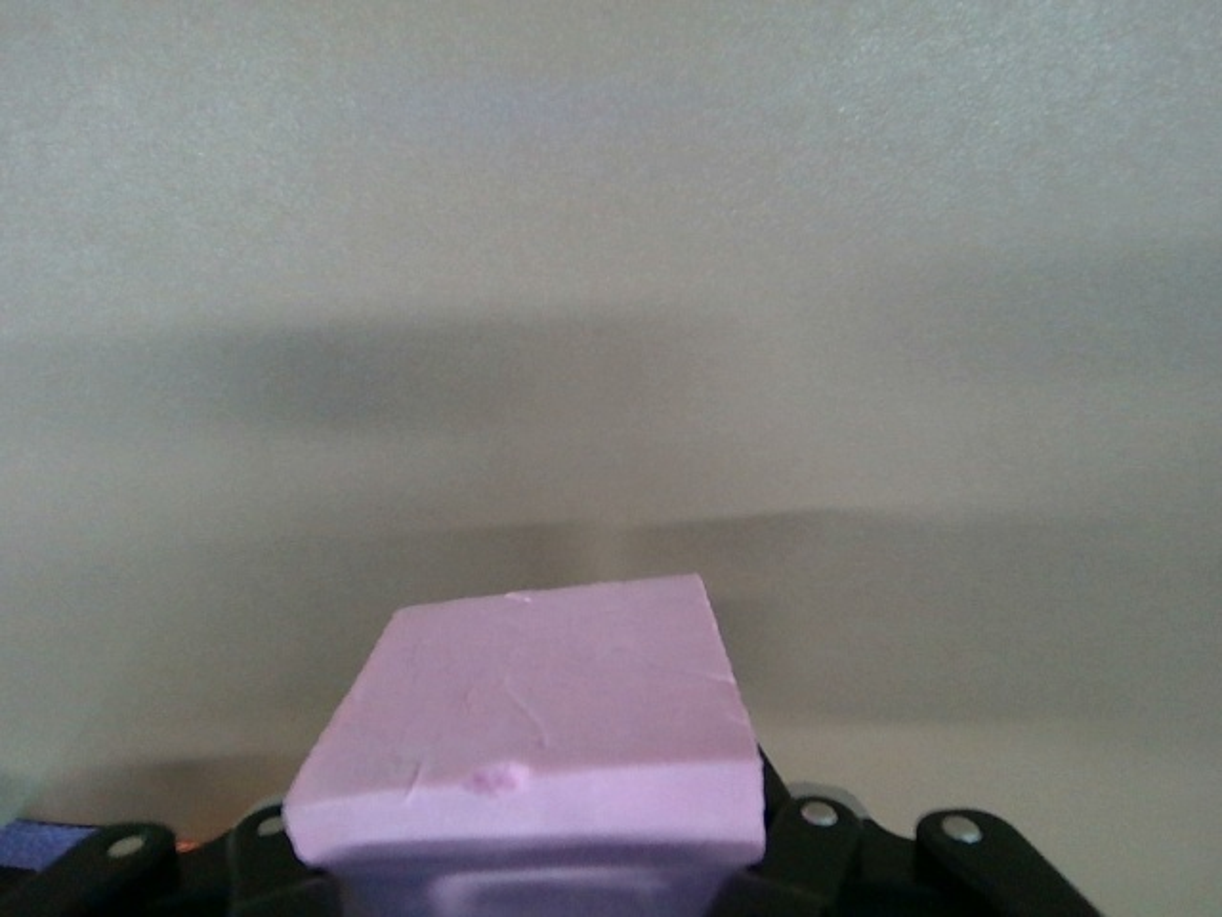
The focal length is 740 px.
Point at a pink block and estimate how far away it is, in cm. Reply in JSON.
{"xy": [531, 753], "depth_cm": 9.3}
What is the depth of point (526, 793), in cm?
8.9
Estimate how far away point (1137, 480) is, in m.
0.197
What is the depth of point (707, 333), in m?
0.195
